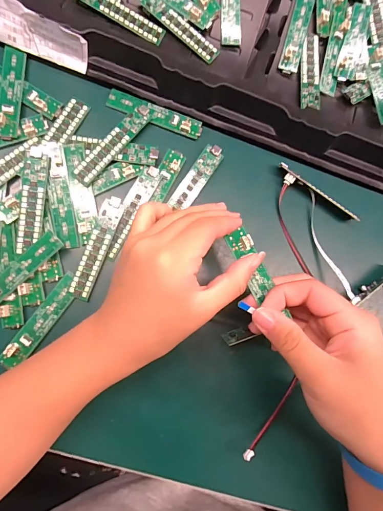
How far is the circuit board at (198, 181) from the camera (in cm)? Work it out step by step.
Endpoints: (218, 146), (175, 209)
True size ~ 6.5 cm
Size in pixels = sqrt((218 - 175)**2 + (209 - 146)**2) = 76 px
Focal length ~ 330 px
Distance from the camera = focal length * true size / size in pixels = 330 * 6.5 / 76 = 28.2 cm
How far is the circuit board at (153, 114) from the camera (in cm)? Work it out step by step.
Endpoints: (107, 97), (201, 132)
True size ~ 8.7 cm
Size in pixels = sqrt((201 - 107)**2 + (132 - 97)**2) = 100 px
Distance from the camera = focal length * true size / size in pixels = 330 * 8.7 / 100 = 28.7 cm
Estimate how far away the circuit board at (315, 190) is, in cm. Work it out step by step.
Endpoints: (279, 164), (356, 221)
True size ~ 8.5 cm
Size in pixels = sqrt((356 - 279)**2 + (221 - 164)**2) = 96 px
Distance from the camera = focal length * true size / size in pixels = 330 * 8.5 / 96 = 29.2 cm
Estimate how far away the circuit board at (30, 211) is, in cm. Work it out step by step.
Endpoints: (30, 156), (23, 253)
True size ~ 7.6 cm
Size in pixels = sqrt((30 - 23)**2 + (253 - 156)**2) = 97 px
Distance from the camera = focal length * true size / size in pixels = 330 * 7.6 / 97 = 25.9 cm
